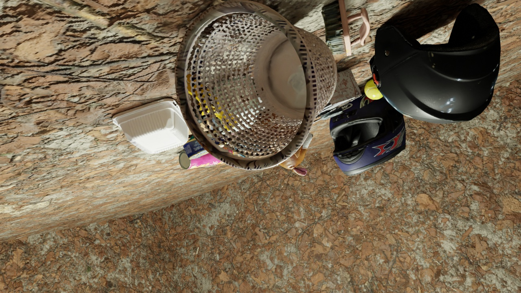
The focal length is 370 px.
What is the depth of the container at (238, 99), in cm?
80.9
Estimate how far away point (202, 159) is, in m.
1.34
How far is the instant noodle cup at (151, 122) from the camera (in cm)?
83.2
